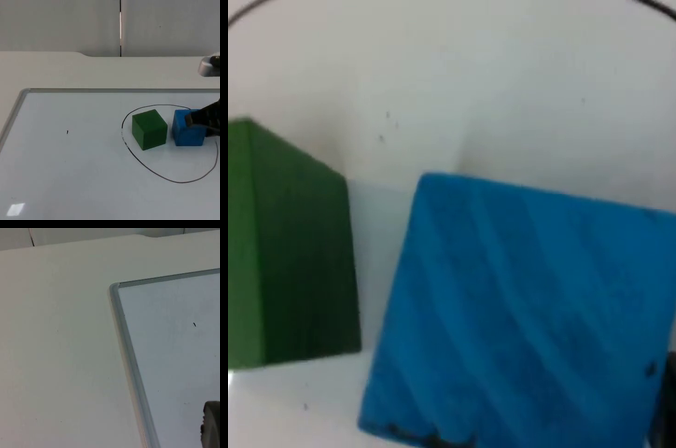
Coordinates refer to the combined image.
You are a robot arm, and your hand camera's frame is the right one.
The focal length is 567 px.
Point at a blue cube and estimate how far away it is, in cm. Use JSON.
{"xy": [523, 318], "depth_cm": 9.9}
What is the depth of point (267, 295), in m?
0.110
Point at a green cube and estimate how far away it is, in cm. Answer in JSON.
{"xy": [262, 242], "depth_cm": 11.1}
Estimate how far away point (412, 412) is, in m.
0.099
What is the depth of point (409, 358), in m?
0.101
